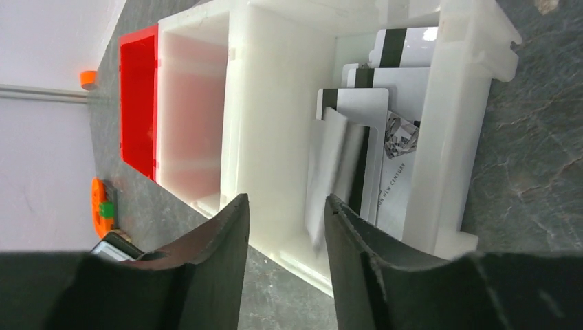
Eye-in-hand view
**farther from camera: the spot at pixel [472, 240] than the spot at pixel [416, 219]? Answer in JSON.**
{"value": true}

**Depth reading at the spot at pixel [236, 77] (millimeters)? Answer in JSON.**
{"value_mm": 170}

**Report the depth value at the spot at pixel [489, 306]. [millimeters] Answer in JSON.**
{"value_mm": 33}

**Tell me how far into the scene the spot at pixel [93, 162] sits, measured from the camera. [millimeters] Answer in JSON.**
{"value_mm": 836}

